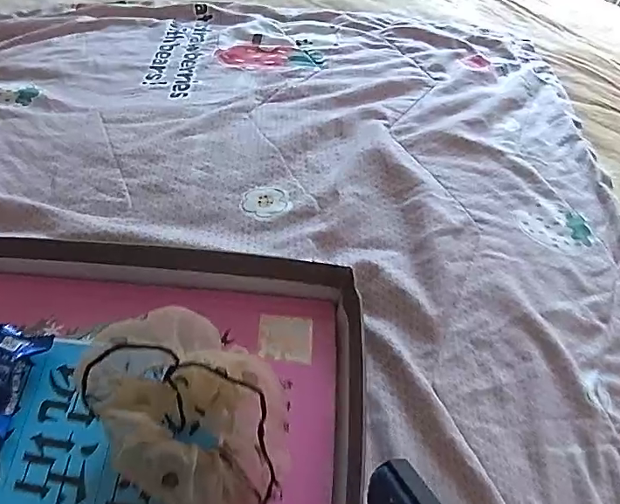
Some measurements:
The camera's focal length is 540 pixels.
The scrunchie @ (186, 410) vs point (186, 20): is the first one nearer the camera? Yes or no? yes
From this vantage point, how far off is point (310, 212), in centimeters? about 38.1 cm
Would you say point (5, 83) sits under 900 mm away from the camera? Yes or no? yes
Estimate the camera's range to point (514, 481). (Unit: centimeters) about 26.6 cm
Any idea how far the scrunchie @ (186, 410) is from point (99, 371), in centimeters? about 4.5 cm
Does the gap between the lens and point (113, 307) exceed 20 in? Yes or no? no
